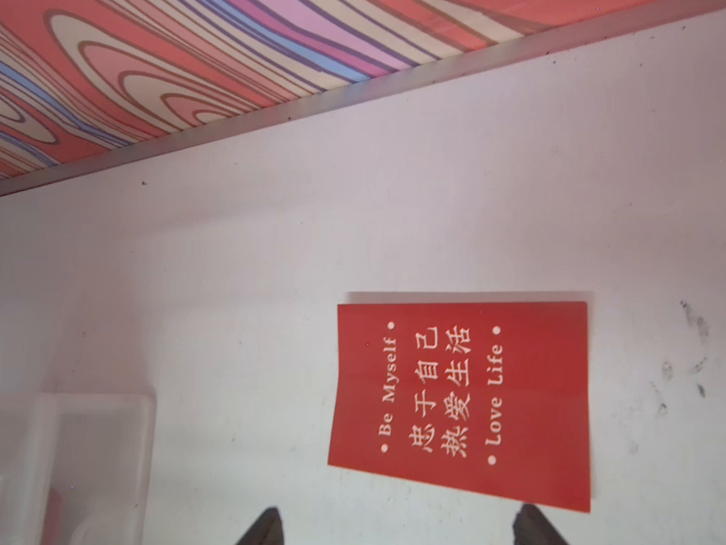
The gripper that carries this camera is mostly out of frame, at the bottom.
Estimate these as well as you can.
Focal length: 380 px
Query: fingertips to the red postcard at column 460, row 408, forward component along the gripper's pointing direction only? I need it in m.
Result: Approximately 0.106 meters.
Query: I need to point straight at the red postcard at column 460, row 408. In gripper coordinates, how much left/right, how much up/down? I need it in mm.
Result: Right: 31 millimeters; down: 54 millimeters.
